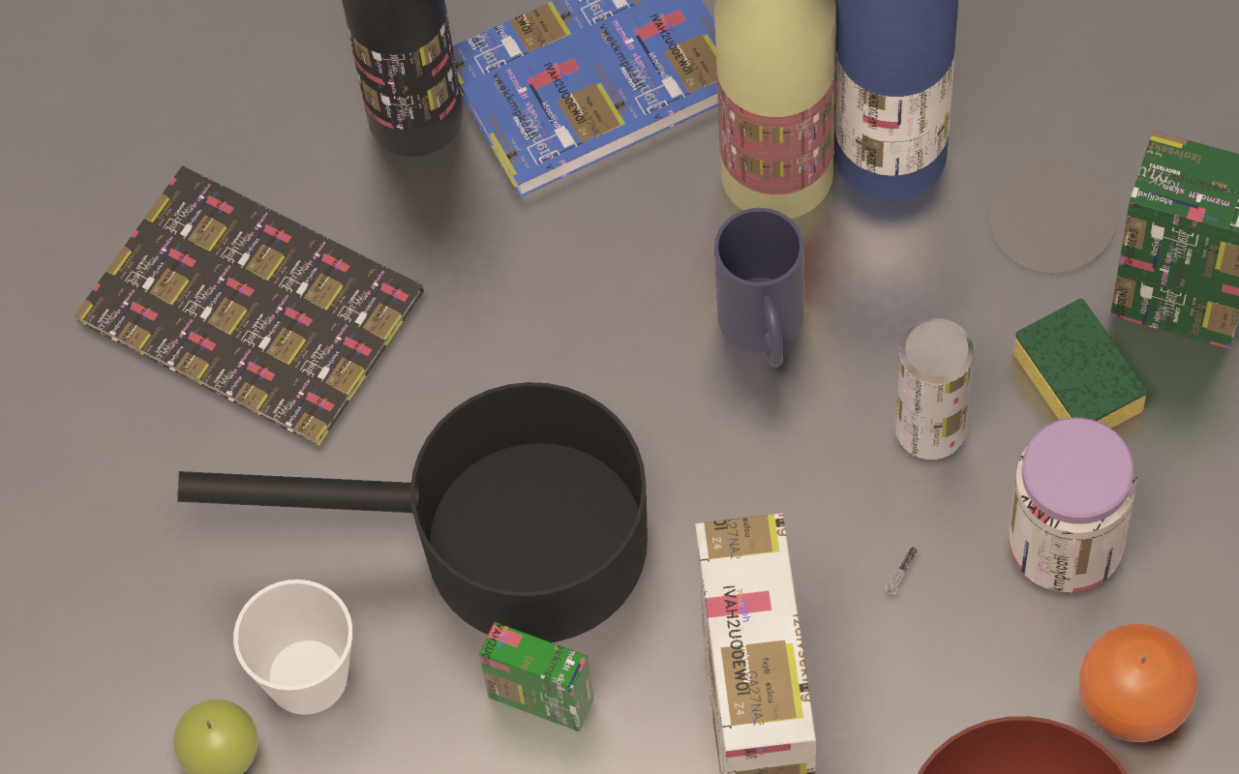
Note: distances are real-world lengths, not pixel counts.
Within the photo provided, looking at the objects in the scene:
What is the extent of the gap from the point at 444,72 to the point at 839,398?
39.2 centimetres

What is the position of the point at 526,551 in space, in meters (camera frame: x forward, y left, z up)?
(2.606, 0.069, -0.122)

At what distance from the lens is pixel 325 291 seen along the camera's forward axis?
270.4cm

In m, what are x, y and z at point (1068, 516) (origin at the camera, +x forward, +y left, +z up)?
(2.461, -0.314, -0.090)

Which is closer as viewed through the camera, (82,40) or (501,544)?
(501,544)

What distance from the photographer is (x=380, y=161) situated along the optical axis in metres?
2.77

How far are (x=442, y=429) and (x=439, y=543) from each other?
0.10m

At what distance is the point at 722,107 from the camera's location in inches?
103.43

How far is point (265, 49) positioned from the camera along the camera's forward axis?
2.82 m

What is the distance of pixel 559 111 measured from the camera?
2.76m

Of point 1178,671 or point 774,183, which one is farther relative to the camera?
point 774,183

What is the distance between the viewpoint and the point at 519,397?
2579 mm

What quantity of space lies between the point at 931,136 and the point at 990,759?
1.595 ft

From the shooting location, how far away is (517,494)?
262.7 centimetres

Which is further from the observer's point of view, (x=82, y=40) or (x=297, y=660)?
(x=82, y=40)

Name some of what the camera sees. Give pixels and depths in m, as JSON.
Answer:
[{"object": "pot", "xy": [501, 508], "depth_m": 2.622}, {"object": "cup", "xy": [296, 644], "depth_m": 2.580}]

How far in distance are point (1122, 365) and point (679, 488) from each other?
34.2 centimetres

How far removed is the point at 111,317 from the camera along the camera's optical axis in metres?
2.70
